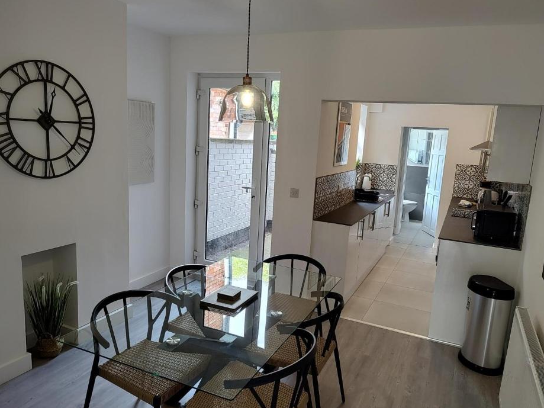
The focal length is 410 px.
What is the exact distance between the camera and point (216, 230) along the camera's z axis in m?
4.83

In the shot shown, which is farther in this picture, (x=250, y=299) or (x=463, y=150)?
(x=463, y=150)

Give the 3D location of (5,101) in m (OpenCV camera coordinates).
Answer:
(-1.68, -0.65, 2.62)

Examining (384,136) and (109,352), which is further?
(384,136)

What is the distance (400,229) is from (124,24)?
595 centimetres

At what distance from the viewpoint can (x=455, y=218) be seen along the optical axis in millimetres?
4744

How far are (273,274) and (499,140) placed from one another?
2307 millimetres

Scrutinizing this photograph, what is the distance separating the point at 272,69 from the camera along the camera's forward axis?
13.1 feet

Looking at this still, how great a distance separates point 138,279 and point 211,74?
2.37m

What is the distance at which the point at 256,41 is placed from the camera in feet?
13.2

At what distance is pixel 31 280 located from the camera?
3.19 meters

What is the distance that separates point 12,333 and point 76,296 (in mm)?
539

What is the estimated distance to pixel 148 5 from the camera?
330cm

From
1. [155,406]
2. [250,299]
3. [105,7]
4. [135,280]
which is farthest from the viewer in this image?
[135,280]

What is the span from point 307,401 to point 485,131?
5288 mm

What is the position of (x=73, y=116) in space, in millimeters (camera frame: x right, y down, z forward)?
(-1474, -645, 3069)

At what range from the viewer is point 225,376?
69.9 inches

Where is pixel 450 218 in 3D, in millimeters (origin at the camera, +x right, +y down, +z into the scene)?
(2097, 167, 4718)

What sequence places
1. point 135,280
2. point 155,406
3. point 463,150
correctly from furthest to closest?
point 463,150, point 135,280, point 155,406

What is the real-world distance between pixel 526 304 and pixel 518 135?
145 cm

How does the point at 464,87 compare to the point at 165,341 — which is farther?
the point at 464,87

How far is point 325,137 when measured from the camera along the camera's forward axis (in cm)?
418

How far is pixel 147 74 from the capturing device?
4.22m
